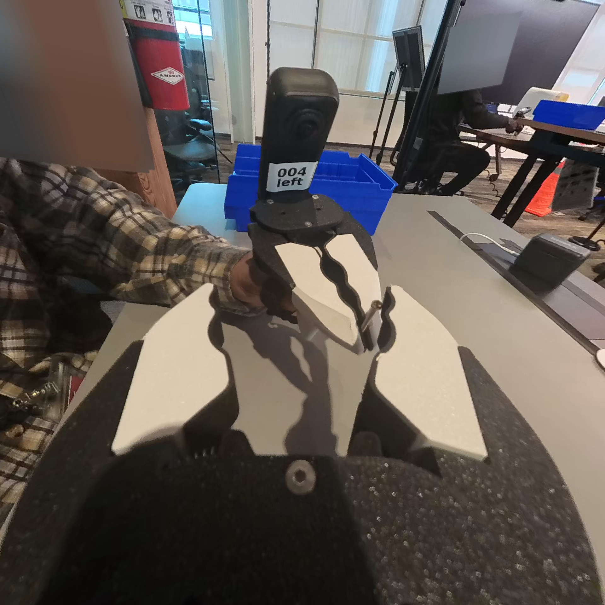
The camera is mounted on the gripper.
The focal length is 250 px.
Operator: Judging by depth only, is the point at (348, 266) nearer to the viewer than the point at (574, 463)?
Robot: yes
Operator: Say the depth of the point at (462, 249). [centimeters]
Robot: 50.5
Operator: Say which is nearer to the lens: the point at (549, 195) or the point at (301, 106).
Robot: point at (301, 106)
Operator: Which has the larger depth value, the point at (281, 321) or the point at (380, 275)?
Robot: point at (380, 275)
